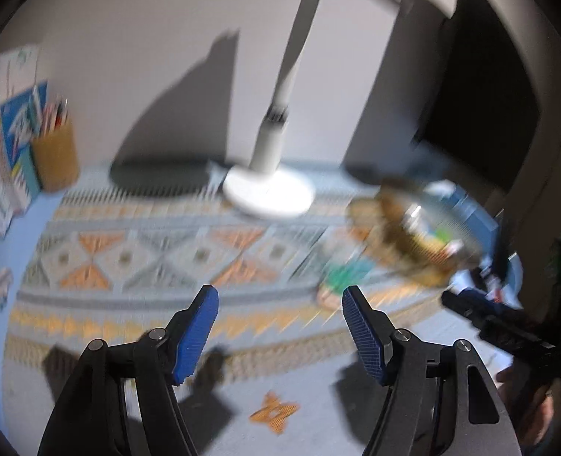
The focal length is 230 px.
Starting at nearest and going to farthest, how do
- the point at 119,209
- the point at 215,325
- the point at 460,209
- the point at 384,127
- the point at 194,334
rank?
1. the point at 194,334
2. the point at 215,325
3. the point at 119,209
4. the point at 384,127
5. the point at 460,209

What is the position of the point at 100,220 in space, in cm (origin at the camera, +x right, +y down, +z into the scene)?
(-26.1, -1.1, 25.6)

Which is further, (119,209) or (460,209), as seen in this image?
(460,209)

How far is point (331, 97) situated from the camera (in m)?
0.398

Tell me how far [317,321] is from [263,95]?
0.377m

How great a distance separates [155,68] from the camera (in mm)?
272

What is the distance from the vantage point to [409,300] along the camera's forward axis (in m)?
0.283

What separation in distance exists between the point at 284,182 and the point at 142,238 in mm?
254

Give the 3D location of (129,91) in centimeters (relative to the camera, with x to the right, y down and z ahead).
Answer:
(-26.4, -24.0, 28.0)

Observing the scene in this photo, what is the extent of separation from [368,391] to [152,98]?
52.0cm

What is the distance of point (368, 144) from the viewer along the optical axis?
1.629 ft

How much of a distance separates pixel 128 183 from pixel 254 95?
0.900 feet

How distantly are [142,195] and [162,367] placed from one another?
0.333 meters

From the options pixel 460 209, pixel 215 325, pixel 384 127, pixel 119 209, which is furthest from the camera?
pixel 460 209

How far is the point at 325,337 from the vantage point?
0.721 feet

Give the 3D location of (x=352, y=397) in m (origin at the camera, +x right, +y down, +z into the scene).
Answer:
(0.071, 0.166, 0.171)

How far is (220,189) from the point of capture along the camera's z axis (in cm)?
37.7

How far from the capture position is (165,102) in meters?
0.321

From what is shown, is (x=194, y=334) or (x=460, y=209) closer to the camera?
(x=194, y=334)

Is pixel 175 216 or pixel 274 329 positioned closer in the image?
pixel 274 329

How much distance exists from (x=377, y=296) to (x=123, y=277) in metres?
0.318

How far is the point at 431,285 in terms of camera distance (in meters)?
0.316

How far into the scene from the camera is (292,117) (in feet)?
1.348
